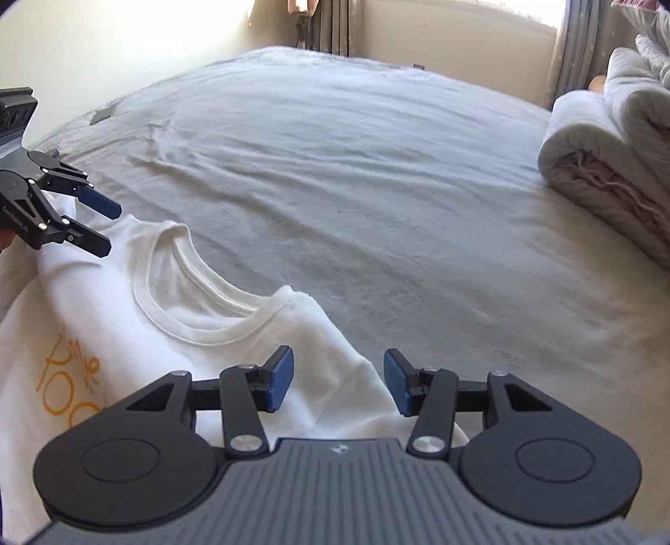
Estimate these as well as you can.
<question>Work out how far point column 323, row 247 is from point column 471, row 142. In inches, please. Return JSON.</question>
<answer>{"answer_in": 14.9}</answer>
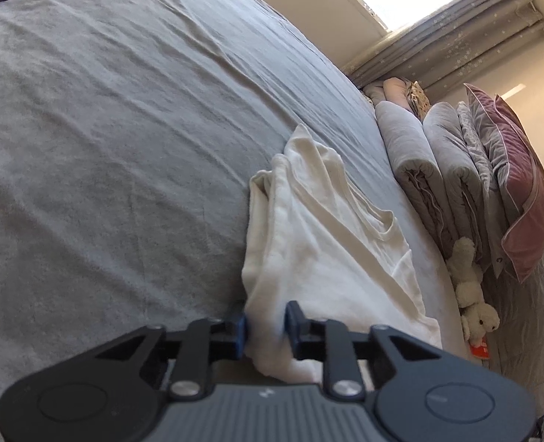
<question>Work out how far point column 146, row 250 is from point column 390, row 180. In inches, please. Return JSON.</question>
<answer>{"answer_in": 25.1}</answer>
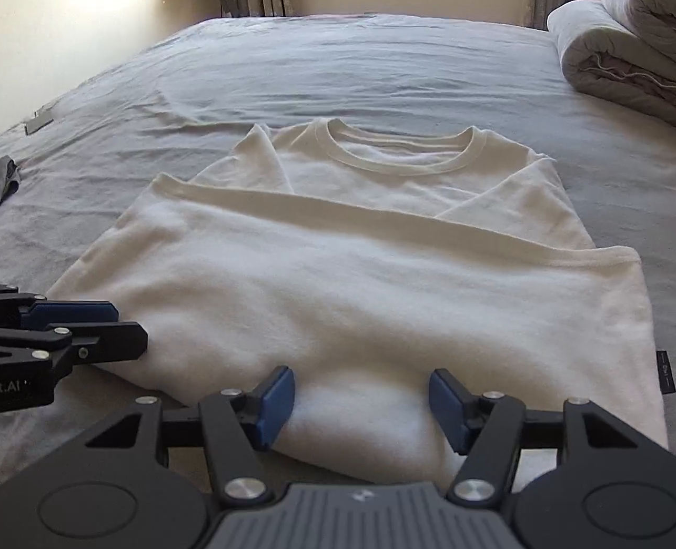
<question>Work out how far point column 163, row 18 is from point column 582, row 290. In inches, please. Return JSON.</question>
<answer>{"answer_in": 100.3}</answer>
